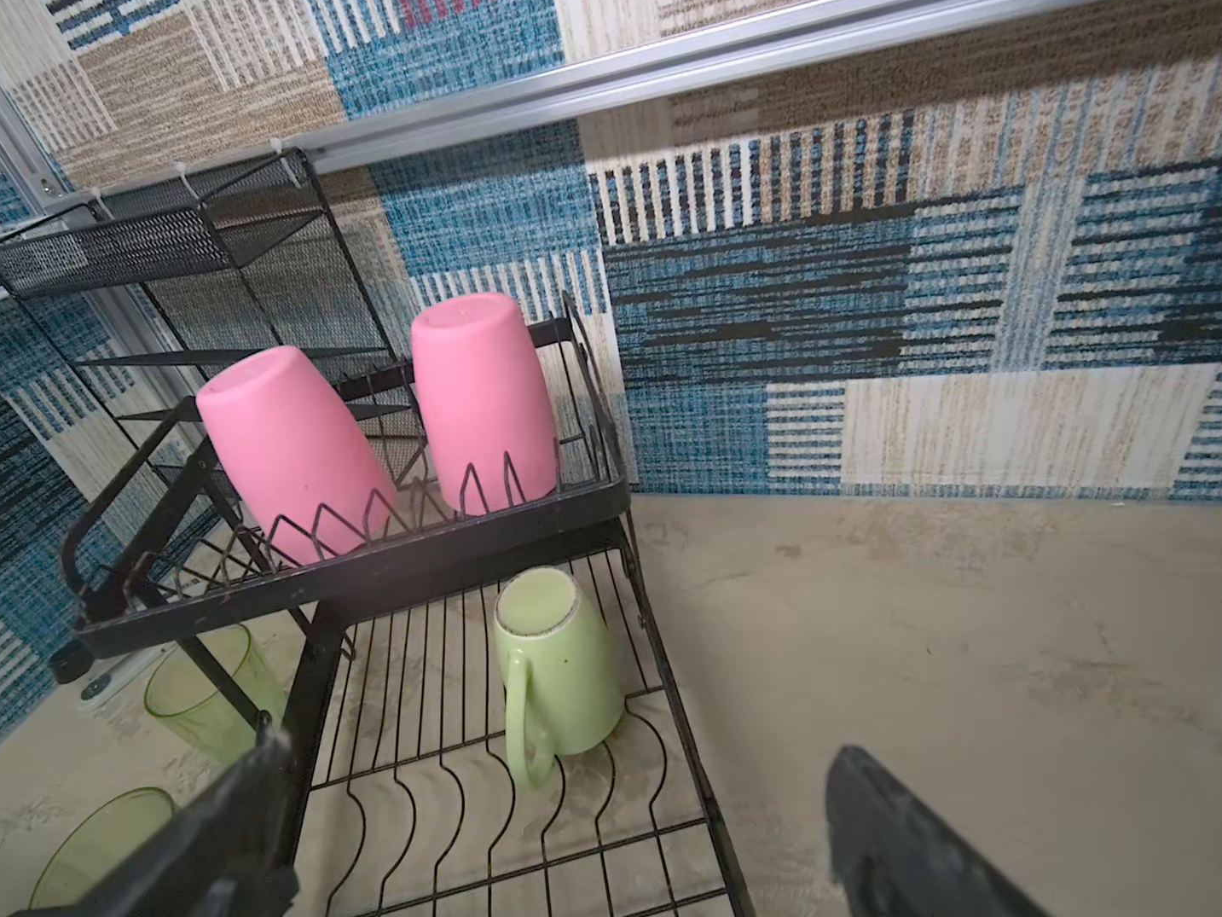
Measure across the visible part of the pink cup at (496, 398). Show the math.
Real size ≈ 7.0 cm
Edges: (423, 417), (545, 386)
Apparent size = √((545 − 423)² + (417 − 386)²) = 126 px
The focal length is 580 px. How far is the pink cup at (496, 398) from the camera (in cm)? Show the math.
Distance = focal length × real size / apparent size = 580 × 7.0 / 126 = 32.2 cm
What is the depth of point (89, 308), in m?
0.72
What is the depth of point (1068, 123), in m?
0.39
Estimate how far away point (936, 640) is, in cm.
43.5
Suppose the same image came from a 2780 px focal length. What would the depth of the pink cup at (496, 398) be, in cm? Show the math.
Distance = focal length × real size / apparent size = 2780 × 7.0 / 126 = 154.4 cm
